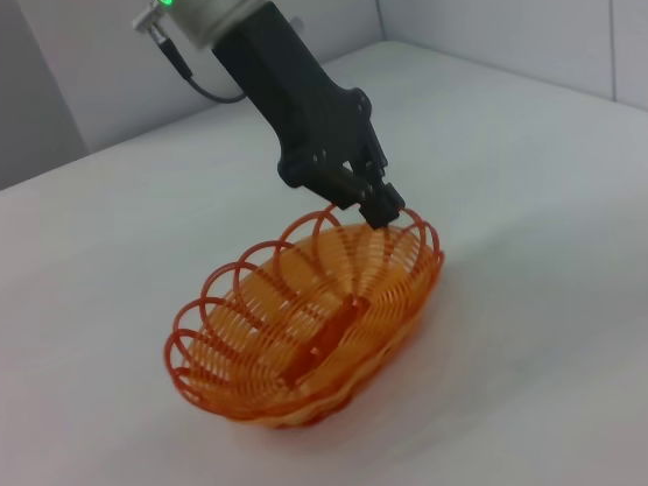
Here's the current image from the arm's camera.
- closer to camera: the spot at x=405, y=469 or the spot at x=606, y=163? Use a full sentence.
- Measured from the camera, the closer of the spot at x=405, y=469 and the spot at x=606, y=163 is the spot at x=405, y=469.
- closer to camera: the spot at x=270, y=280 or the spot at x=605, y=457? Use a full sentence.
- Measured from the camera, the closer of the spot at x=270, y=280 and the spot at x=605, y=457 is the spot at x=605, y=457.
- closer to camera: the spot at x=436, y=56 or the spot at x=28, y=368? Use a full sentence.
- Measured from the camera, the closer of the spot at x=436, y=56 and the spot at x=28, y=368 is the spot at x=28, y=368.
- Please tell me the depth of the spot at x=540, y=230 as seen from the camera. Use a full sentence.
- From the lens, the spot at x=540, y=230 is about 52.3cm away.
